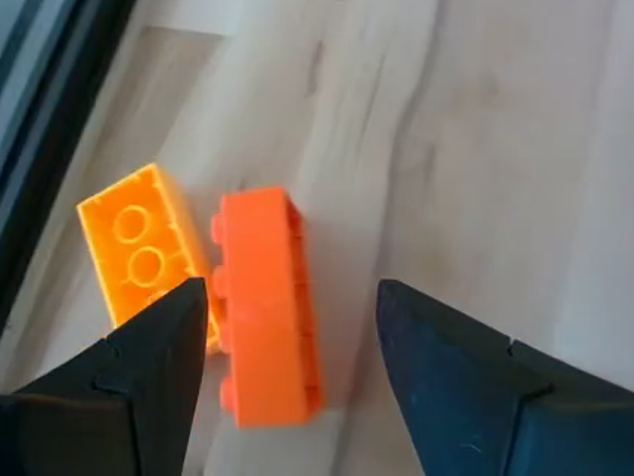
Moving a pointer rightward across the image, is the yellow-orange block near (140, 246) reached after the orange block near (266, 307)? No
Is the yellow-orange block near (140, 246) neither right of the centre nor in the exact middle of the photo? Yes
